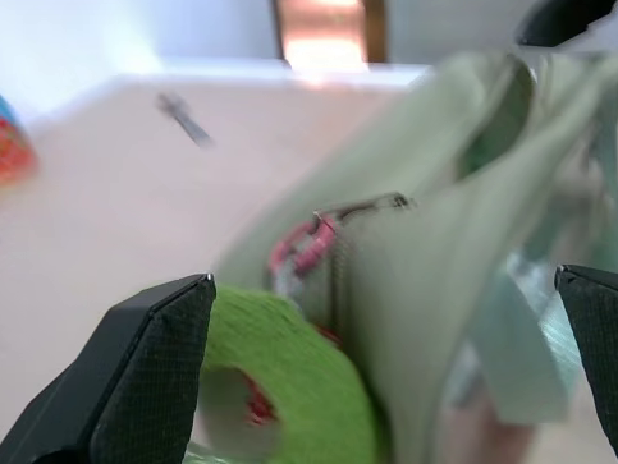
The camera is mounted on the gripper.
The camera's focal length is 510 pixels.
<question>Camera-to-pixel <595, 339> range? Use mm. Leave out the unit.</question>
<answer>86</answer>
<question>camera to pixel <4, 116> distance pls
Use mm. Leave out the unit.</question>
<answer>529</answer>
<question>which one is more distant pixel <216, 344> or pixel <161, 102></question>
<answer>pixel <161, 102></answer>
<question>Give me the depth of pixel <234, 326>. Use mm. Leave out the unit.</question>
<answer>107</answer>
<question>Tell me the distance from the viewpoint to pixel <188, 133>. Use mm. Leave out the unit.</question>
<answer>598</answer>
